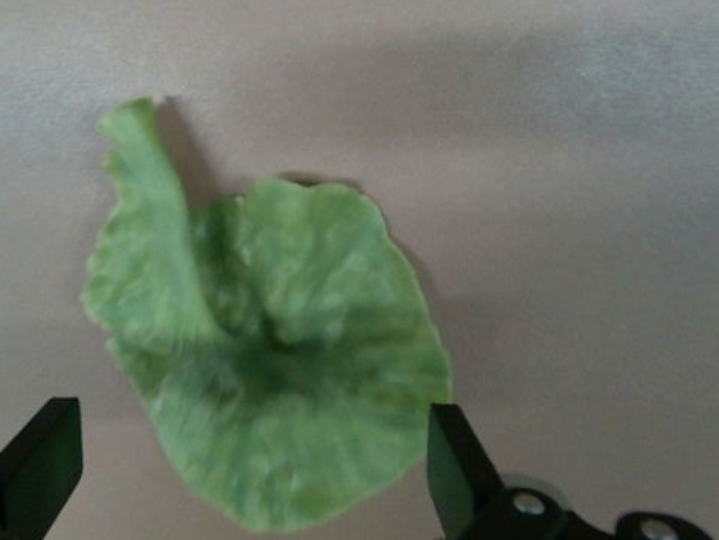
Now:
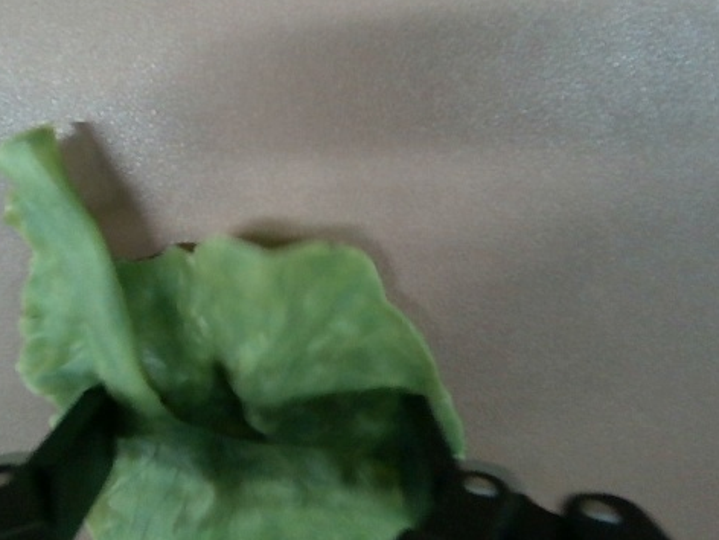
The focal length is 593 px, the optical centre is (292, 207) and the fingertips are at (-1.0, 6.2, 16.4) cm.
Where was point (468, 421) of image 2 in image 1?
[452, 352]
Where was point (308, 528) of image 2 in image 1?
[315, 428]
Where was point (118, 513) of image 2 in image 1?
[166, 400]
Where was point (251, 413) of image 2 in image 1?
[279, 328]
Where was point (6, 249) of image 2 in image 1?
[92, 193]
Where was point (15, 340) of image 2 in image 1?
[85, 271]
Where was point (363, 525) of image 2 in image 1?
[359, 429]
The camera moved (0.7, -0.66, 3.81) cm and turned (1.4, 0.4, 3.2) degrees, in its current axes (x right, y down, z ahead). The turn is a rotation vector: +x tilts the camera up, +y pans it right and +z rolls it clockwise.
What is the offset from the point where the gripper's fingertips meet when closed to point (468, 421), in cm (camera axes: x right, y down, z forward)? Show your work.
Same point in image 1: (452, 352)
Lens distortion: small
Without the rotation = (452, 352) rotated by (-1.4, -0.4, -3.2) degrees = (457, 358)
Shift in y = 358 - 421 = -63 px
Pixels from centre = 358 - 207 = 151 px
Depth = (focal length · move down - pixels from centre · move ahead) / shift = (593 · (-0.66) - 151 · 3.81) / (-63) = (-391.38 - 575.31) / (-63) = -966.69 / (-63) = 15.3 cm
Right of the camera = (x - centre x) · depth / focal length = (468 - 292) · 15.3 / 593 = 4.5 cm
Down from the camera = (y - centre y) · depth / focal length = (421 - 207) · 15.3 / 593 = 5.5 cm
From the fingertips = (right, down, depth) - fingertips = (4.5, 5.5, 15.3) - (-1.0, 6.2, 16.4) = (5.5, -0.7, -1.1) cm
Between the fingers? no
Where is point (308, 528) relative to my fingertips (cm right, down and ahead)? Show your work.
Same point in image 1: (315, 428)
Lens distortion: small
Without the rotation = (315, 428) rotated by (-1.4, -0.4, -3.2) degrees = (324, 443)
Shift in y = 443 - 528 = -85 px
Pixels from centre = 443 - 207 = 236 px
Depth = (focal length · move down - pixels from centre · move ahead) / shift = (593 · (-0.66) - 236 · 3.81) / (-85) = (-391.38 - 899.16) / (-85) = -1290.54 / (-85) = 15.2 cm
Right of the camera = (x - centre x) · depth / focal length = (308 - 292) · 15.2 / 593 = 0.4 cm
Down from the camera = (y - centre y) · depth / focal length = (528 - 207) · 15.2 / 593 = 8.2 cm
From the fingertips = (right, down, depth) - fingertips = (0.4, 8.2, 15.2) - (-1.0, 6.2, 16.4) = (1.4, 2.0, -1.2) cm
Between the fingers? no
